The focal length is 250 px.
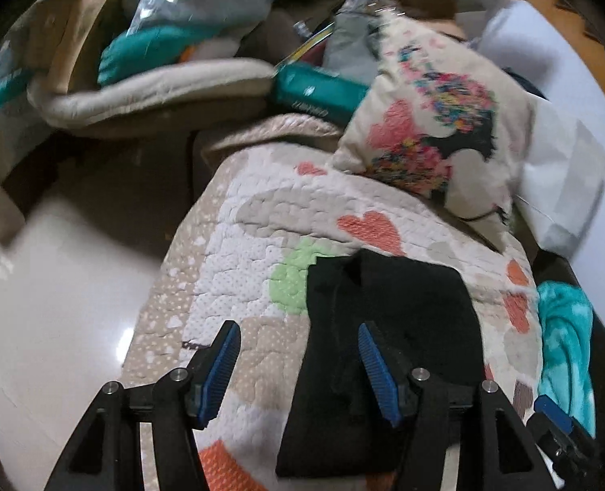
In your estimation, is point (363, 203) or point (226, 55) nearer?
point (363, 203)

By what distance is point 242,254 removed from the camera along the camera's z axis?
0.778 feet

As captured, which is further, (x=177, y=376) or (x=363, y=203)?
(x=363, y=203)

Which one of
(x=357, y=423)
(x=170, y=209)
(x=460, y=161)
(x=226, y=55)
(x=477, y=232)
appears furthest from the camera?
(x=170, y=209)

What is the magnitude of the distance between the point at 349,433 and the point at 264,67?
498 mm

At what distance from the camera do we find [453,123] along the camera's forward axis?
0.30 metres

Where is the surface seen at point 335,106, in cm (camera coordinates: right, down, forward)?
(5.7, -23.9, 37.6)

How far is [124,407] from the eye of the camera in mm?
51

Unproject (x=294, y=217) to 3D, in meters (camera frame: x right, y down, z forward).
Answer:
(-0.009, -0.031, 0.279)

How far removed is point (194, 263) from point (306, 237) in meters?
0.12

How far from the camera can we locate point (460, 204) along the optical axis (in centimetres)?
34.5

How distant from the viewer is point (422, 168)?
33.1 centimetres

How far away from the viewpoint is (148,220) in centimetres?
63.0

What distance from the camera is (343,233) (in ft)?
0.92

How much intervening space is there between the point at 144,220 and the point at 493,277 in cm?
84.9

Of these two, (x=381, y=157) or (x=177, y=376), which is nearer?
(x=177, y=376)

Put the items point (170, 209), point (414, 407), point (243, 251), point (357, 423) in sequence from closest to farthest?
point (414, 407) < point (357, 423) < point (243, 251) < point (170, 209)

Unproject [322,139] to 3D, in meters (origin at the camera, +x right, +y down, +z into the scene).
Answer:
(0.034, -0.185, 0.402)

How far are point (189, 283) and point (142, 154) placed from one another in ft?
2.94

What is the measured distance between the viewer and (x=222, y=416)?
0.474 ft

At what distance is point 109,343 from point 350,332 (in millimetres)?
543

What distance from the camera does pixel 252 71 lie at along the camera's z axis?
1.071 feet

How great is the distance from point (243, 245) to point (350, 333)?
0.14m
